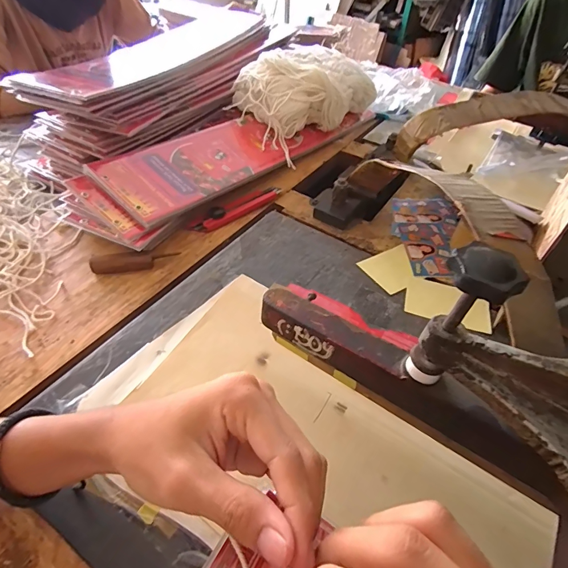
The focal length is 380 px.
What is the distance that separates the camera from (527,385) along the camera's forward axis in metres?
0.209

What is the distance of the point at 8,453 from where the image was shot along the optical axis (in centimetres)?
21.5

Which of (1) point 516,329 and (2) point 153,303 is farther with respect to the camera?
(2) point 153,303

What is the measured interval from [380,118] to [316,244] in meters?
0.423

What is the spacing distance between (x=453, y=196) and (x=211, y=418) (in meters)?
0.268

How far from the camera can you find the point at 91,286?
1.356 ft

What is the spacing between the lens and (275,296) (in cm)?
30.1

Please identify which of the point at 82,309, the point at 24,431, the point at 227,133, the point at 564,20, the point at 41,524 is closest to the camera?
the point at 24,431

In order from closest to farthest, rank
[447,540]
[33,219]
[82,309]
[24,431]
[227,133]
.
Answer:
[447,540], [24,431], [82,309], [33,219], [227,133]

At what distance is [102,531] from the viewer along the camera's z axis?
0.259 metres

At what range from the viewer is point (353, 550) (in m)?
0.143

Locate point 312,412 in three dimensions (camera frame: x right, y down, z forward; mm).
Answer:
(24, 108, 321)

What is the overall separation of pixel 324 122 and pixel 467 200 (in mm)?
370

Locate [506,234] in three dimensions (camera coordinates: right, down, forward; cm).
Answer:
(17.2, -3.9, 29.5)

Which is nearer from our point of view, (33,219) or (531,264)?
(531,264)

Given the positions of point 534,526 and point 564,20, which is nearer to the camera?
point 534,526

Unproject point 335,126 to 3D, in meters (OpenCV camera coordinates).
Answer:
(0.086, -0.263, 0.639)

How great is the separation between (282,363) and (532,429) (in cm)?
20.3

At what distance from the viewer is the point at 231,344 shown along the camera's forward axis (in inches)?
14.34

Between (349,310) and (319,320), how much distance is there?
0.133 meters

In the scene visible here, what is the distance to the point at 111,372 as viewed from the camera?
13.34 inches

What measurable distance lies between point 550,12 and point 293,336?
118.1cm

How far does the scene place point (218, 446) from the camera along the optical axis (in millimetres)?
187
